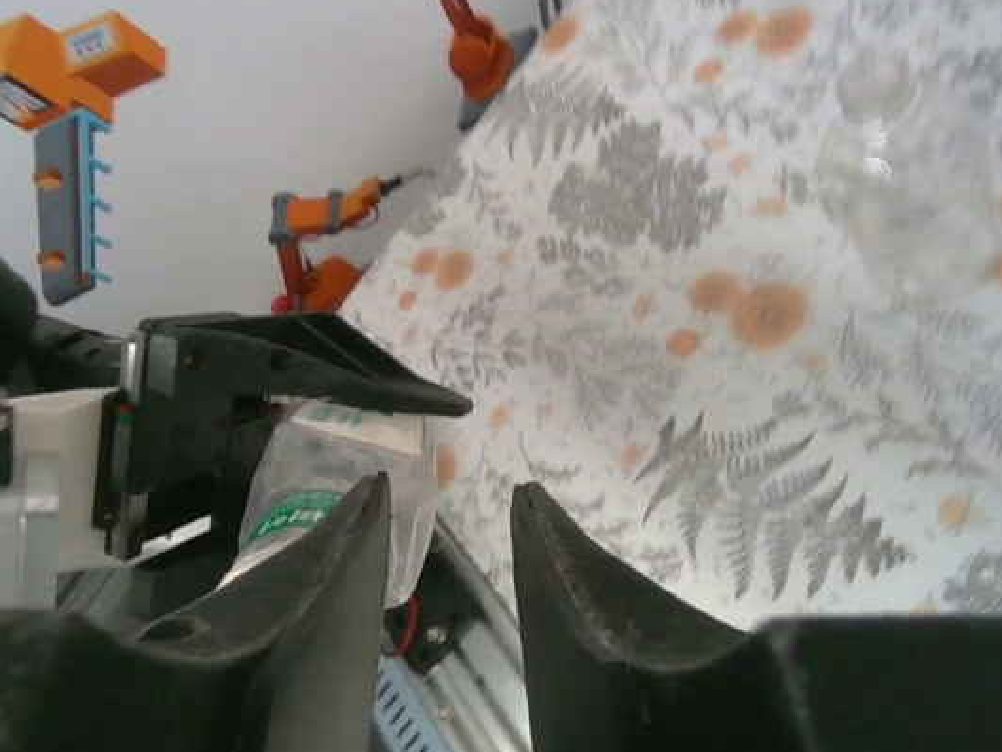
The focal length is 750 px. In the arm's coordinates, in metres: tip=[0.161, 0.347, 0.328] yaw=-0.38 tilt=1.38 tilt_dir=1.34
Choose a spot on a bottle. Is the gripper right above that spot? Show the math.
Bottle: pixel (902, 164)
Where the gripper would land: (846, 659)
Gap right in the image: about 0.090 m
Gap up in the image: about 0.184 m
Image right, in the arm's axes = (cos(yaw), sin(yaw)) = (cos(-0.38), sin(-0.38)) = (0.929, -0.371)
Image up, in the arm's axes = (-sin(yaw), cos(yaw)) = (0.371, 0.929)
Move = gap right * image right + gap up * image up = 0.090 * (0.929, -0.371) + 0.184 * (0.371, 0.929) = (0.152, 0.138) m
New position = tip + move = (0.161, 0.347) + (0.152, 0.138) = (0.313, 0.485) m
Distance to move = sqrt(0.152^2 + 0.138^2) = 0.205 m
Lined up (within 0.02 m)? 0.205 >= 0.02, so no
